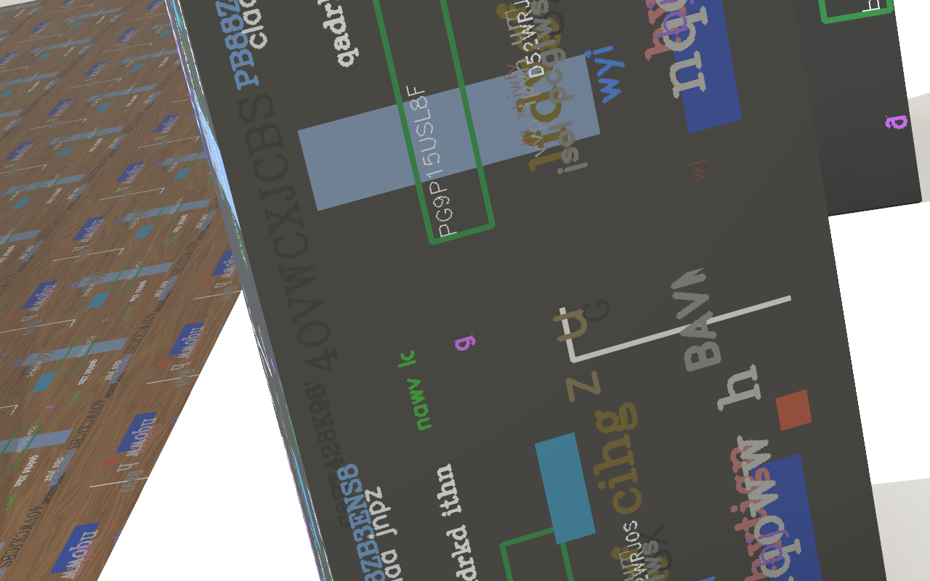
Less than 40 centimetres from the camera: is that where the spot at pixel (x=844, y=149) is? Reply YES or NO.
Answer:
NO
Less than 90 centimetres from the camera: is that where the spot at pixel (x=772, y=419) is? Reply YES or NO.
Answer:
YES
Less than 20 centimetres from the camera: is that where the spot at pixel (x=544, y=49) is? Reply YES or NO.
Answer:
NO
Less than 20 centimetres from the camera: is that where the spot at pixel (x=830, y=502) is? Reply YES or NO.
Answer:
NO
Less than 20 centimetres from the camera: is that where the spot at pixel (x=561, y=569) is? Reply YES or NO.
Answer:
NO
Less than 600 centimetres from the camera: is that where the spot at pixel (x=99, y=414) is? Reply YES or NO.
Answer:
YES
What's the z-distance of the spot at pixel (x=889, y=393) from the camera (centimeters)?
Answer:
About 47.7 centimetres
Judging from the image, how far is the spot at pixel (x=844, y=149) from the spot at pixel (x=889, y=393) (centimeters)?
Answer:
About 12.4 centimetres
